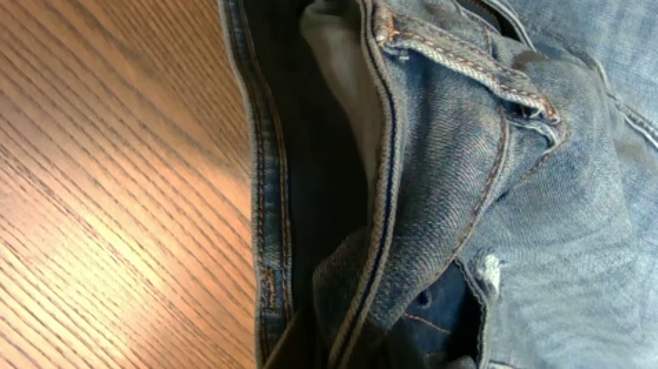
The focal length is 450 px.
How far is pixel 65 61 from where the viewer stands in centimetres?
22.3

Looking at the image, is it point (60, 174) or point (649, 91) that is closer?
point (60, 174)

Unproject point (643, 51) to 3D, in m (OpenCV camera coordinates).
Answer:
(0.201, -0.085, 0.271)

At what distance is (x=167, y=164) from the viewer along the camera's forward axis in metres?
0.247

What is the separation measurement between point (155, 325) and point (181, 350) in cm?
2.4

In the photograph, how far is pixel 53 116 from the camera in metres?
0.230

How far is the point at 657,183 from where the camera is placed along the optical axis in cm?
30.3

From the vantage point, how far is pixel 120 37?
224 millimetres

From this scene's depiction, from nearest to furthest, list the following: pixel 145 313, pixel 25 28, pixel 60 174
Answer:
pixel 25 28 → pixel 60 174 → pixel 145 313

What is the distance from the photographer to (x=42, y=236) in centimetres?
24.8

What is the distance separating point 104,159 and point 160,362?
0.432ft

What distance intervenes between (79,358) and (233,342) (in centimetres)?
8.9

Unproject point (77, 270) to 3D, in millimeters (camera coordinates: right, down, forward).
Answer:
(-140, 48, 257)

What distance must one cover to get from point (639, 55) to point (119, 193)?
32.5cm

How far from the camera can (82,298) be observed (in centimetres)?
26.3

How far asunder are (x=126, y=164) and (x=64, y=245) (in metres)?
0.058

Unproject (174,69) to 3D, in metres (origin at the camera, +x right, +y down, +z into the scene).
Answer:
(-0.080, -0.060, 0.233)

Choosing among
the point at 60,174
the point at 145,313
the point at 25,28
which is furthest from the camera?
the point at 145,313

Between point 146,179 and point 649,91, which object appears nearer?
point 146,179

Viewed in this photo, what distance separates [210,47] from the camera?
233mm

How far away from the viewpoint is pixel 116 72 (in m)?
0.229

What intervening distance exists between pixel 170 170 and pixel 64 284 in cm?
8.9
